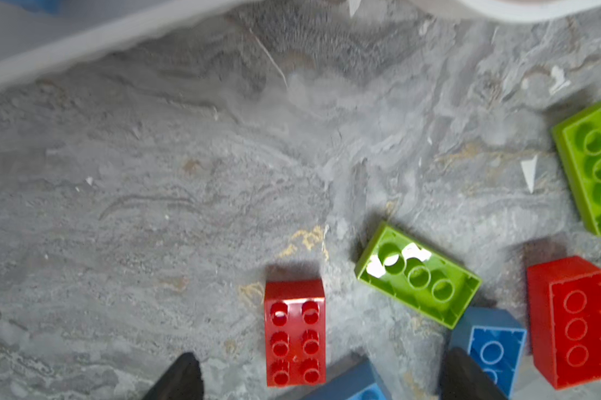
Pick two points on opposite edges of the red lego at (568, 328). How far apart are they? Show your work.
True size: about 6.9 cm
Opposite edges: (565, 258), (571, 386)
Size in pixels = sqrt((571 - 565)^2 + (386 - 258)^2) = 128 px
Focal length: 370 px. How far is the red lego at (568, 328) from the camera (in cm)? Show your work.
Depth = focal length * true size / size in pixels = 370 * 6.9 / 128 = 19.9 cm
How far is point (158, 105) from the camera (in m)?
0.181
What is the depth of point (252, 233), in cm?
19.7
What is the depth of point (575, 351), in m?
0.205
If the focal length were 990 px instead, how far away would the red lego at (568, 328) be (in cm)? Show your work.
Depth = focal length * true size / size in pixels = 990 * 6.9 / 128 = 53.4 cm
